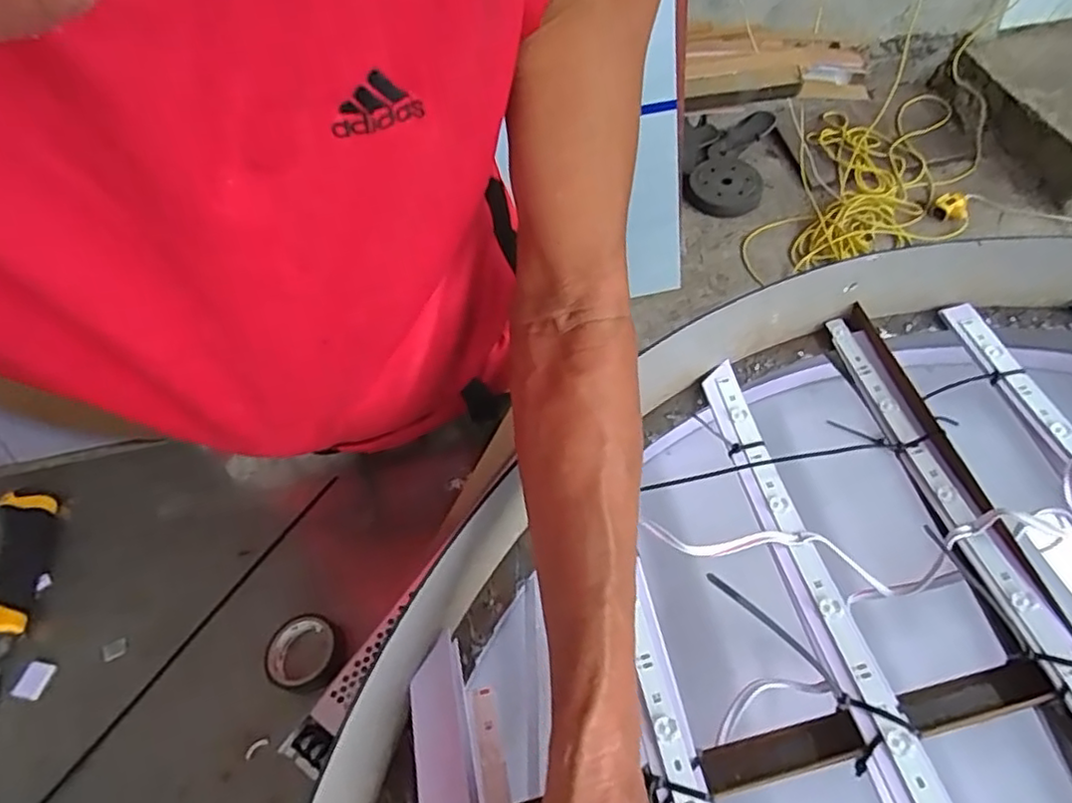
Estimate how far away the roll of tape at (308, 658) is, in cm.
49.3
